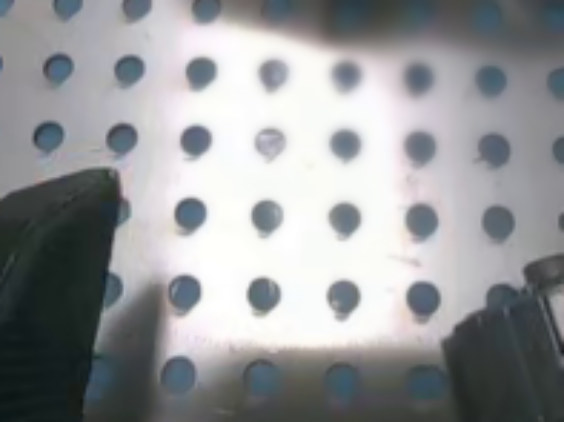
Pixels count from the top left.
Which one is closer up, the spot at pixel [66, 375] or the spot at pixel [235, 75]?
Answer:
the spot at pixel [66, 375]
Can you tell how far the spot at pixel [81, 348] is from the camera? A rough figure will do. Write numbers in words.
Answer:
nine centimetres
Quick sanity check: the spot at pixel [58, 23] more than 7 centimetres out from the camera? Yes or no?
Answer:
yes
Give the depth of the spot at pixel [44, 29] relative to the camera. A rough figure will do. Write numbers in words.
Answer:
seventeen centimetres
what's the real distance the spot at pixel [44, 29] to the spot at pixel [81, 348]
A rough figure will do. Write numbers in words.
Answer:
ten centimetres
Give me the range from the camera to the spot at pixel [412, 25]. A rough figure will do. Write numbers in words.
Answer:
seventeen centimetres
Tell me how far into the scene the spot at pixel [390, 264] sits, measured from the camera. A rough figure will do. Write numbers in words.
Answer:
sixteen centimetres
